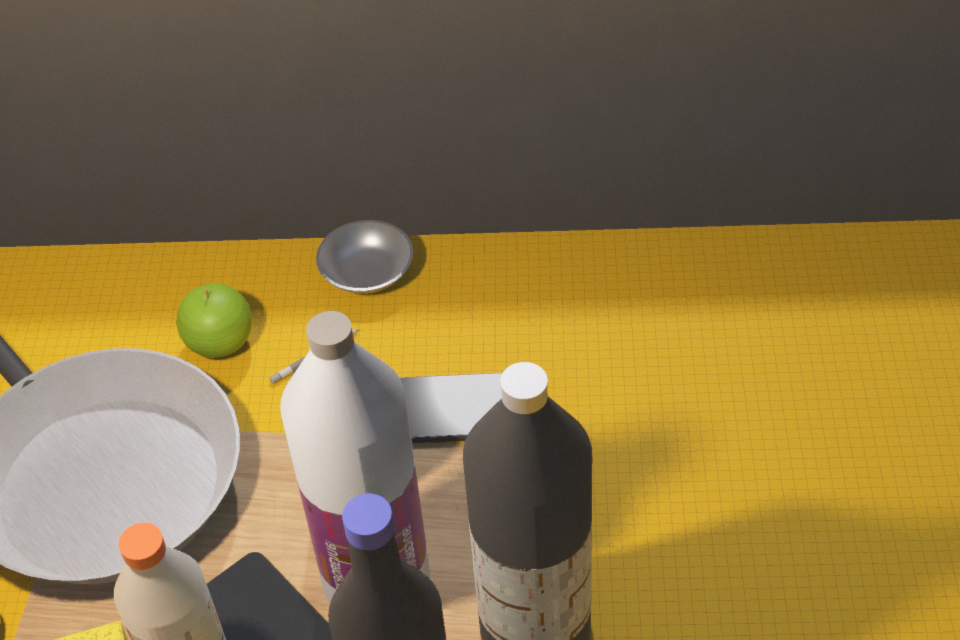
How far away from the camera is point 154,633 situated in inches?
42.60

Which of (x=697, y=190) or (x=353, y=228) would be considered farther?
(x=697, y=190)

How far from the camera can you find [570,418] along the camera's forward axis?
103.1 cm

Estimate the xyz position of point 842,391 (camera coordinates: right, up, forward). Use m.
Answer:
(0.320, -0.063, 1.356)

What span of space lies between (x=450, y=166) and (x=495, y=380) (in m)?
0.430

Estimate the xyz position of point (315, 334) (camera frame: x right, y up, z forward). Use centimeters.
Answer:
(-10.9, -1.0, 101.8)

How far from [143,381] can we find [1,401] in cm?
12.3

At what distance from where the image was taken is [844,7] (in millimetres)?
1564

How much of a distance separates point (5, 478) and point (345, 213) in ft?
1.925

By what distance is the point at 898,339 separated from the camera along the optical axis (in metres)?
1.392

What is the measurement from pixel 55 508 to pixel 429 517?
320 mm

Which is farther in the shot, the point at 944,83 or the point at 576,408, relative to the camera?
the point at 944,83

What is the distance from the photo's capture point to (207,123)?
169.0 cm

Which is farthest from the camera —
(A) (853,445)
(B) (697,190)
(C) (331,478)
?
(B) (697,190)

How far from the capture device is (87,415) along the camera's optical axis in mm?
1376

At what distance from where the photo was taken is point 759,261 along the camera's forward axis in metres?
1.464

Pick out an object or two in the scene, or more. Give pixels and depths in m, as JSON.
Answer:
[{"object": "bottle", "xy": [530, 514], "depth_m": 1.020}]

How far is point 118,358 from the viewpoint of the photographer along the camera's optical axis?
1373 mm
